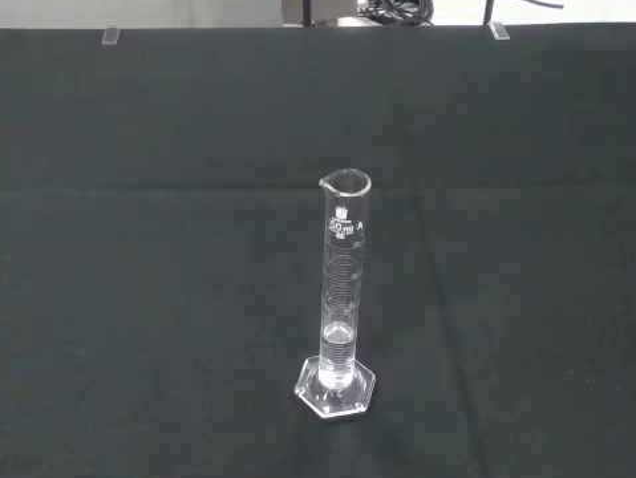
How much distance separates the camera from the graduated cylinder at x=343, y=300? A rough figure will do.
Approx. 54 centimetres.
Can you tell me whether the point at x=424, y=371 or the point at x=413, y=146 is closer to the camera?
The point at x=424, y=371.
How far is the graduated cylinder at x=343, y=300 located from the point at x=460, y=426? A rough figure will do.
Approx. 14 centimetres.
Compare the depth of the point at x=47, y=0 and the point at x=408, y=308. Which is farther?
The point at x=47, y=0.
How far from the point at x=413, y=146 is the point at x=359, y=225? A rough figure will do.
Approx. 38 centimetres.
